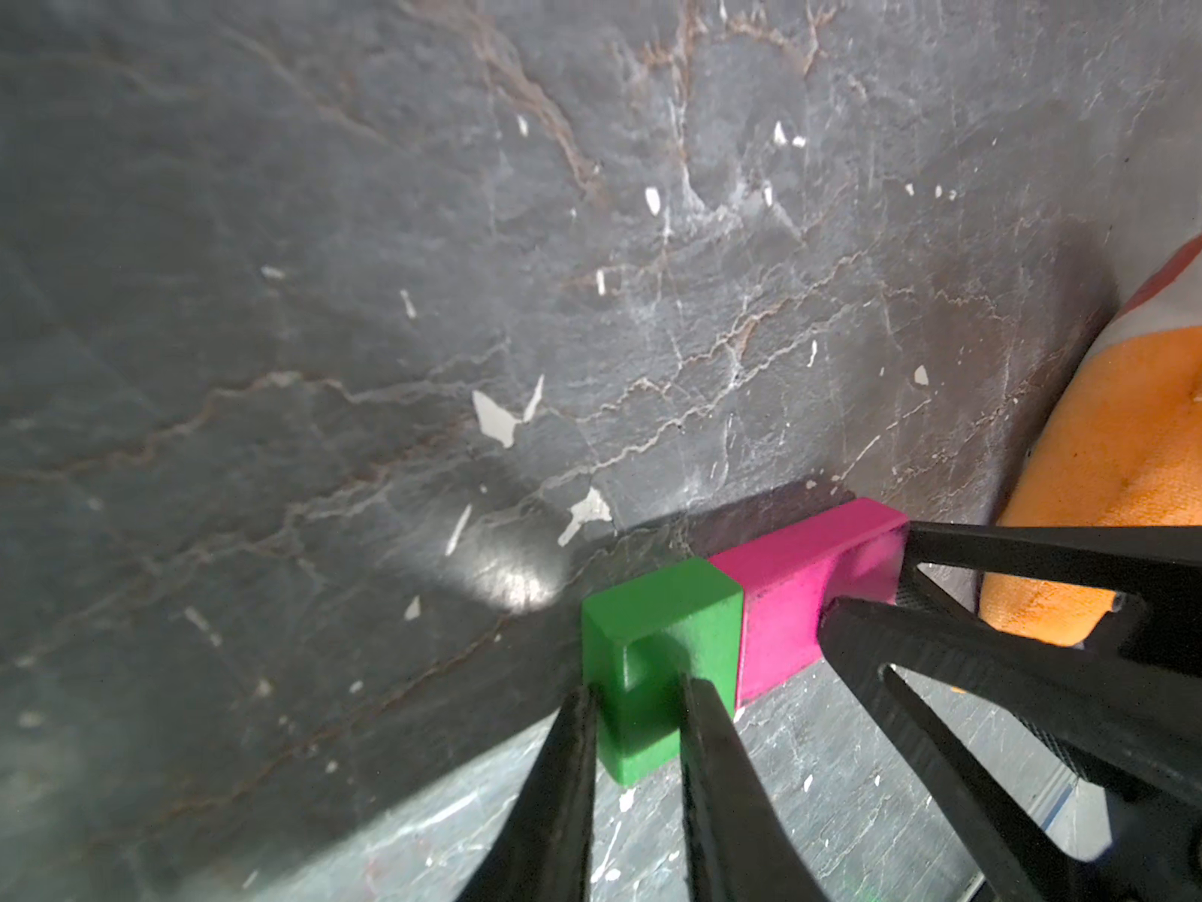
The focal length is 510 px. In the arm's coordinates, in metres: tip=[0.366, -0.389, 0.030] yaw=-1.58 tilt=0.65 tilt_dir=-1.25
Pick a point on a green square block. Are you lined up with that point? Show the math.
Green square block: pixel (662, 625)
Where the gripper would land, going straight down: (639, 718)
Error right in the image ≈ 0.000 m
Error up in the image ≈ 0.023 m
Image right, in the arm's axes = (cos(yaw), sin(yaw)) = (cos(-1.58), sin(-1.58)) = (-0.009, -1.000)
Image up, in the arm's axes = (-sin(yaw), cos(yaw)) = (1.000, -0.009)
Move = error right × image right + error up × image up = 0.000 × (-0.009, -1.000) + 0.023 × (1.000, -0.009) = (0.023, 0.000) m
New position = tip + move = (0.366, -0.389) + (0.023, 0.000) = (0.389, -0.389) m
Length of the move = √(0.023² + 0.000²) = 0.023 m
Lined up (within 0.02 m)? 0.023 ≥ 0.02, so no
